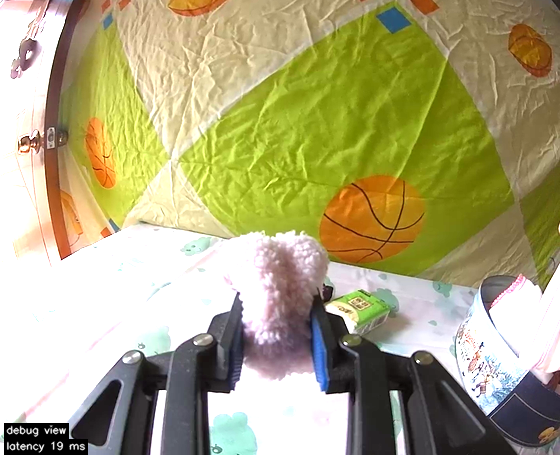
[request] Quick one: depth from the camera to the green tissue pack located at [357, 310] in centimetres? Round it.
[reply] 23 cm.
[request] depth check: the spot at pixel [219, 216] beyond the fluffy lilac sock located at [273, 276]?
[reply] Yes.
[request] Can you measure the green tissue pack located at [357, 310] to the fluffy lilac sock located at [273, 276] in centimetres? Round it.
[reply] 17 cm.
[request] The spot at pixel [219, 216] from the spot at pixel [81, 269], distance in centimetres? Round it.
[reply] 24 cm.
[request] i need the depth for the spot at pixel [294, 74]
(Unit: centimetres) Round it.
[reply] 26 cm.
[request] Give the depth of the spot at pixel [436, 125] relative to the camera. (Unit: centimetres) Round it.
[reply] 24 cm.
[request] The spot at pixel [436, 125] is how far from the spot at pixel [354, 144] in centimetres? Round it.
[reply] 12 cm.
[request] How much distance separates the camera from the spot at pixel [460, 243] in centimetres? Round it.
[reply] 31 cm.
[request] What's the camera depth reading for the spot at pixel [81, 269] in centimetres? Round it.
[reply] 26 cm.
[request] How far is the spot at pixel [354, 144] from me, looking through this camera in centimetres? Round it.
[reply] 28 cm.
